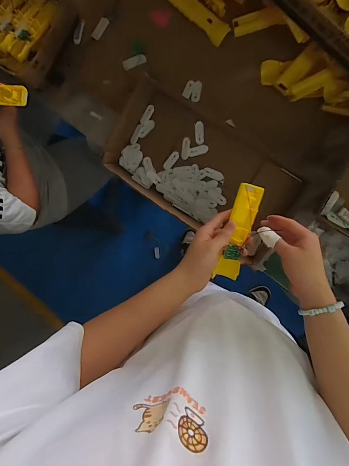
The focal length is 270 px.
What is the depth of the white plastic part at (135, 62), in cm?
66.1
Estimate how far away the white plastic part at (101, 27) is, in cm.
66.3
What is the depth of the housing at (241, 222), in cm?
45.5
